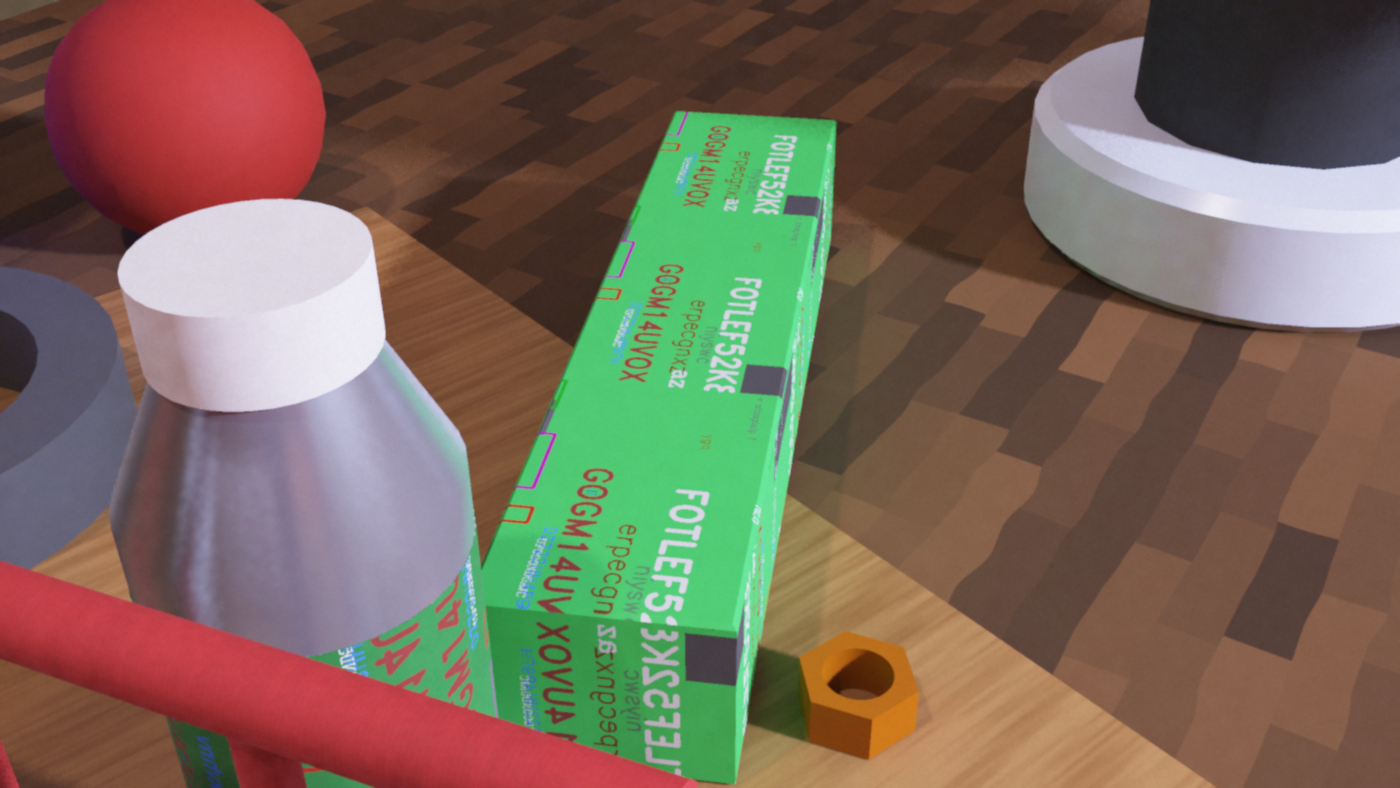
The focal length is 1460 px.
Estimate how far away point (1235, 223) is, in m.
0.365
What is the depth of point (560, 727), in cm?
25.0
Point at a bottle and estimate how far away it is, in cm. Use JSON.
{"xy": [293, 464], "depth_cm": 17.7}
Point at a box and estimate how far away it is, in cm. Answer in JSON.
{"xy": [669, 457], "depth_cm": 26.9}
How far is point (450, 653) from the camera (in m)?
0.200
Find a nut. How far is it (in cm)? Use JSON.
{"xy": [860, 672], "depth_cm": 26.8}
